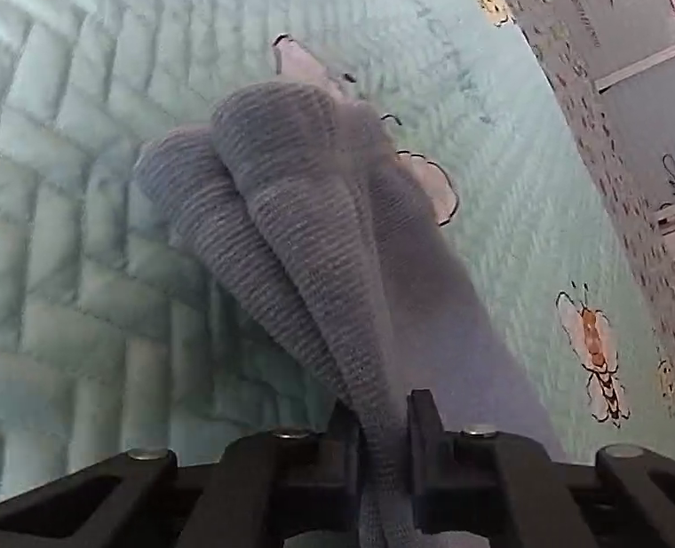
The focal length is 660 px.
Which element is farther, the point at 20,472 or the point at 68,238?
the point at 68,238

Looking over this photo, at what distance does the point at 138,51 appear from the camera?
0.611ft

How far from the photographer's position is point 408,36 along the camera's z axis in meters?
0.405

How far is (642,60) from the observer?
84.00 inches

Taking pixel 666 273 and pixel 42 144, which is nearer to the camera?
pixel 42 144

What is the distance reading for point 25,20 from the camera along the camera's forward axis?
149 millimetres

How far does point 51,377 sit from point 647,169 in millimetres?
2523

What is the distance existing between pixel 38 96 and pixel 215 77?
3.19 inches

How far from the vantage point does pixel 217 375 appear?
0.168 meters

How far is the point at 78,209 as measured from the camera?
0.147 m

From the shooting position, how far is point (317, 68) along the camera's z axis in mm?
285

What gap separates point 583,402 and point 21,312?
16.03 inches

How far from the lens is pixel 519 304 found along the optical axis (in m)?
0.398

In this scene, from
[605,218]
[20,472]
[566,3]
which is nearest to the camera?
[20,472]

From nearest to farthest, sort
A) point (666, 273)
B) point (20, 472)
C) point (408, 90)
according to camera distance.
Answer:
point (20, 472) → point (408, 90) → point (666, 273)

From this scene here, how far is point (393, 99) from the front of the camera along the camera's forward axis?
1.140ft

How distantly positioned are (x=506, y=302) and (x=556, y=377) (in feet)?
0.240

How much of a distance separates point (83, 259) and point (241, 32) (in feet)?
0.448

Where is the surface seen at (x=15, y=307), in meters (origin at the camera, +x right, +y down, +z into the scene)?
(-0.066, 0.007, 0.125)

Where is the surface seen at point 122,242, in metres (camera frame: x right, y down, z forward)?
(-0.052, -0.007, 0.156)

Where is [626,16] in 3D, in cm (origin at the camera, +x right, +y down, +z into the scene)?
(102.5, -92.0, 208.6)

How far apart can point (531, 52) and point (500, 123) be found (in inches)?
13.44

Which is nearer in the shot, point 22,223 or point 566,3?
point 22,223
